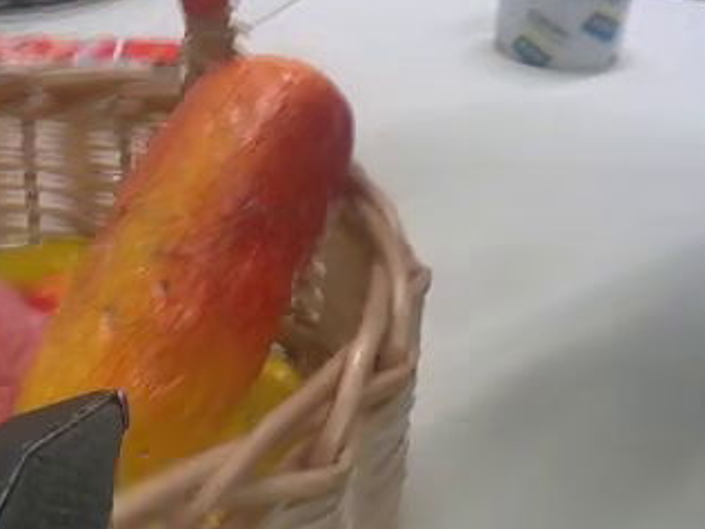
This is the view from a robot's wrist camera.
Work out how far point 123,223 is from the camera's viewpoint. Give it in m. 0.182 m.
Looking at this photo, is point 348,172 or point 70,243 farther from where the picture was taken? Point 70,243.
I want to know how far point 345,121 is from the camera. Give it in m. 0.207 m.
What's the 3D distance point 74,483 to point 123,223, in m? 0.105 m.
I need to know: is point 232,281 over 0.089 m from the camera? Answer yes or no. Yes.
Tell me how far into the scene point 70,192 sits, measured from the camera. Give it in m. 0.281 m.
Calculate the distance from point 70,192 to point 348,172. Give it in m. 0.112 m.
